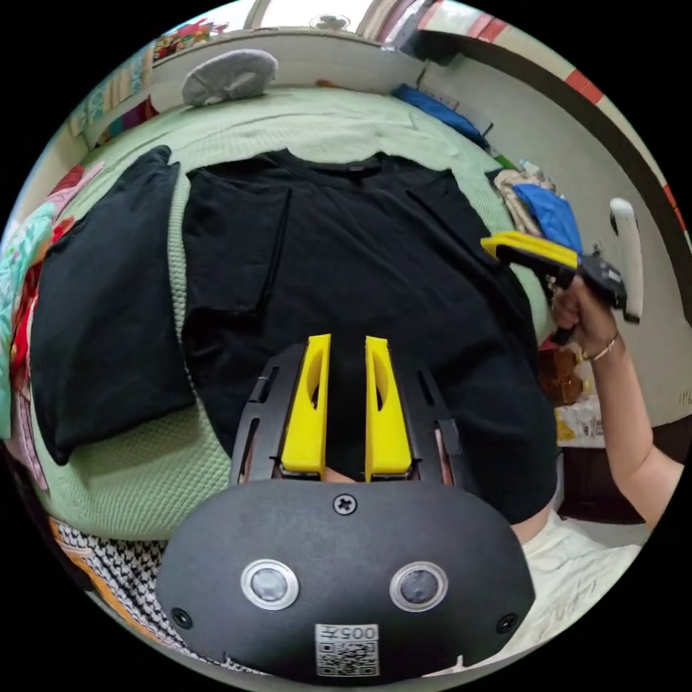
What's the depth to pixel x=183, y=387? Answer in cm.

roughly 14.5 centimetres

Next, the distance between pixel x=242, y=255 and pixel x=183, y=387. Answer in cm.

roughly 15.1 centimetres

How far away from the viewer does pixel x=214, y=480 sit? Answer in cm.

roughly 15.8 centimetres

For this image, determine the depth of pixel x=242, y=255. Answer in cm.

roughly 19.3 centimetres

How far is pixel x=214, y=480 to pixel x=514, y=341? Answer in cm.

roughly 46.2 centimetres

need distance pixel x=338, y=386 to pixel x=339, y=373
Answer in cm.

roughly 1.3 centimetres

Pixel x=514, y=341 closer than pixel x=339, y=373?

no

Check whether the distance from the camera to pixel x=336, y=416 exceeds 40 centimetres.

no

